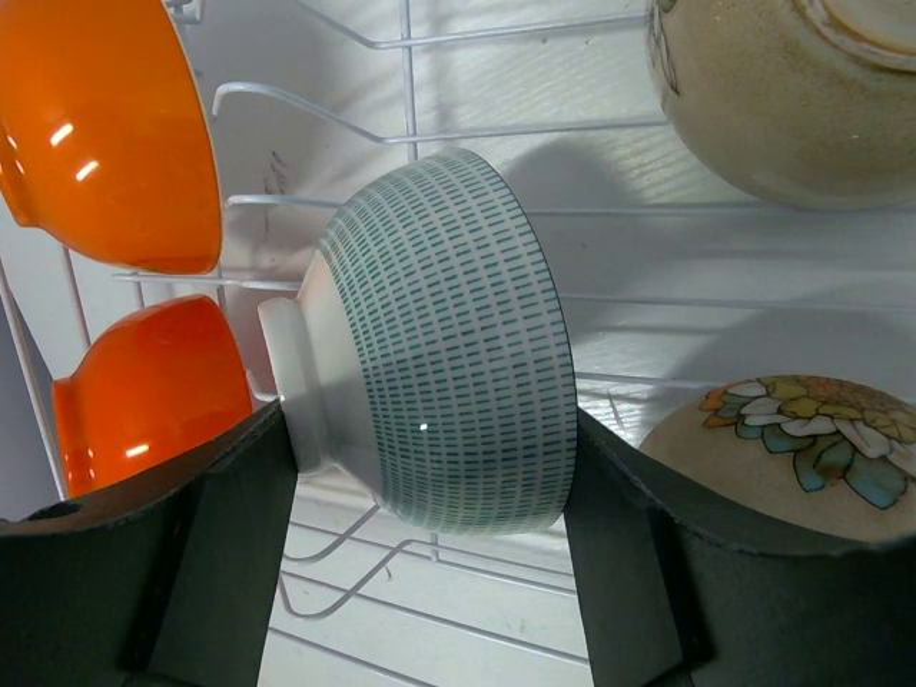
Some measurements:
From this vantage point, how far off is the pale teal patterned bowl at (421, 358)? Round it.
Depth: 12 centimeters.
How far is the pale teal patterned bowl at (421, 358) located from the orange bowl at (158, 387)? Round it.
It's about 14 centimeters.
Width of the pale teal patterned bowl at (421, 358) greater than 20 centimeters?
No.
